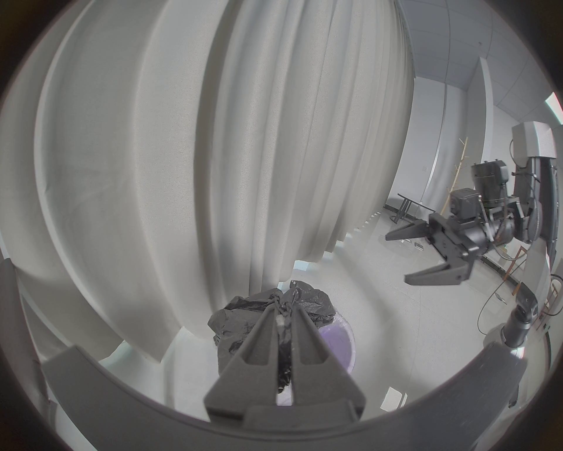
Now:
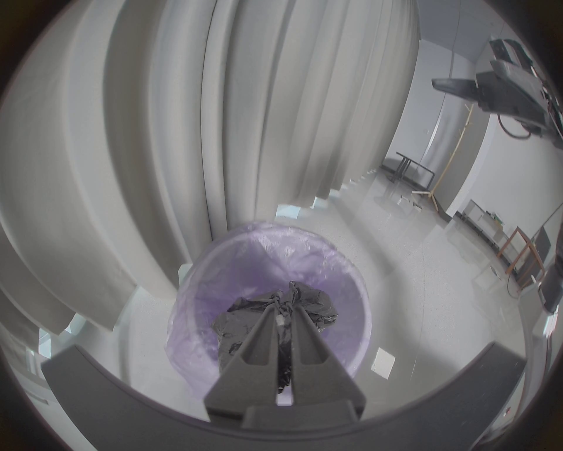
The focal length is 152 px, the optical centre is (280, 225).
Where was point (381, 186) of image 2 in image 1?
[385, 225]
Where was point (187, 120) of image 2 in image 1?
[244, 235]
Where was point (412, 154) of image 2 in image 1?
[413, 193]
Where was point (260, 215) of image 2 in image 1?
[279, 272]
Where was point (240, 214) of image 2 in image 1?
[270, 279]
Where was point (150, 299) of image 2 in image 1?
[191, 339]
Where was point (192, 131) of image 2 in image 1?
[246, 240]
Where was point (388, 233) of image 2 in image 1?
[387, 279]
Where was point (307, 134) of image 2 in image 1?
[317, 207]
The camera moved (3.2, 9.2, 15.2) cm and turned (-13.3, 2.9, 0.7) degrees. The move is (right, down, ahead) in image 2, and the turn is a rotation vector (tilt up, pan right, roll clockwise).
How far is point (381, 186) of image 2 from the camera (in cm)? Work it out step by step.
Same point in image 1: (385, 225)
Lens distortion: too large to triangulate
Depth by eye ≈ 137.3 cm
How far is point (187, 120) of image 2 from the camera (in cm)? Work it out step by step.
Same point in image 1: (244, 235)
Lens distortion: too large to triangulate
Depth by eye ≈ 16.1 cm
